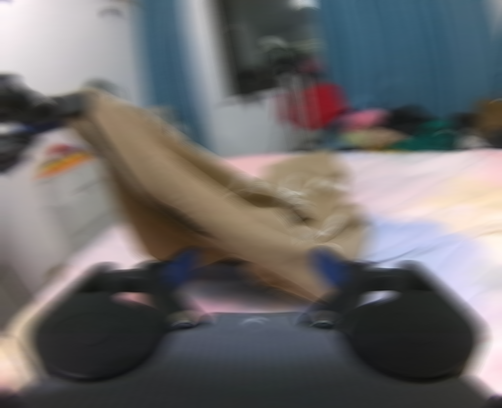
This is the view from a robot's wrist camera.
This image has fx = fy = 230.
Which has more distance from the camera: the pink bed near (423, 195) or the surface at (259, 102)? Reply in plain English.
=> The surface at (259, 102) is the farther one.
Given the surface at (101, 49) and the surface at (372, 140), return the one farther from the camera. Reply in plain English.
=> That would be the surface at (101, 49).
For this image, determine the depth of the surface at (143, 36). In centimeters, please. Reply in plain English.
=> I'd estimate 159.4 cm.
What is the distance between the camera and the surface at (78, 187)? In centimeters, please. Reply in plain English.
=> Approximately 91.3 cm.
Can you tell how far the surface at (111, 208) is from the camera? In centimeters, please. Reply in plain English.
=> 109.9 cm or so.
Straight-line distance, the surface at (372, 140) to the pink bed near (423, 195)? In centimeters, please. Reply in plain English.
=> Straight line: 83.3 cm.
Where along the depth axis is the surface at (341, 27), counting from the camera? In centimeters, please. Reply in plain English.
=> It's roughly 115.9 cm from the lens.
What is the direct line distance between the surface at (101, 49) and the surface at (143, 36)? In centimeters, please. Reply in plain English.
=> That's roughly 48.3 cm.
